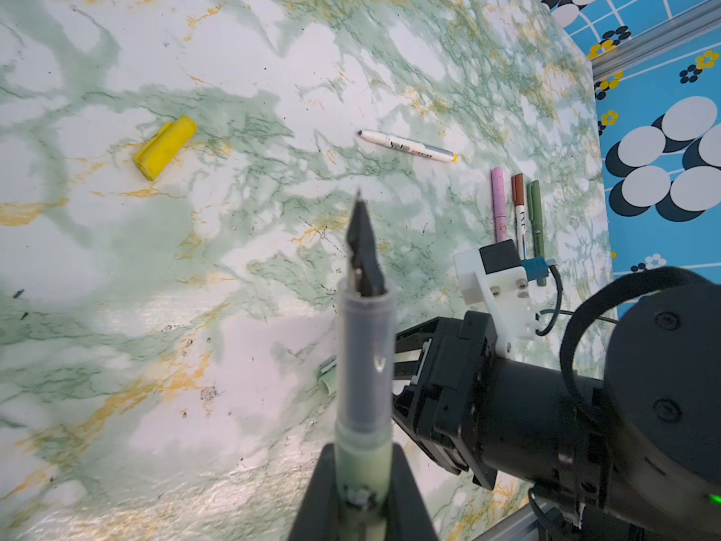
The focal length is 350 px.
nearer to lens (the surface at (x=192, y=114) / the surface at (x=62, y=456))	The surface at (x=62, y=456).
nearer to lens (the surface at (x=614, y=161) / the surface at (x=168, y=139))	The surface at (x=168, y=139).
nearer to lens (the surface at (x=337, y=66) / the surface at (x=258, y=407))	The surface at (x=258, y=407).
direct distance the surface at (x=258, y=407)–the surface at (x=168, y=139)	0.159m.
depth at the surface at (x=709, y=107)	0.663m.
